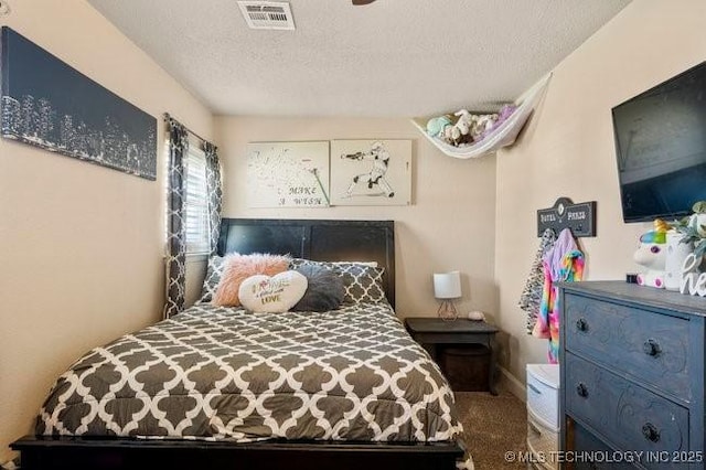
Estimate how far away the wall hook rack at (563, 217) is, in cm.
235.5
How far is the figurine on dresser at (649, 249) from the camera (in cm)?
155.9
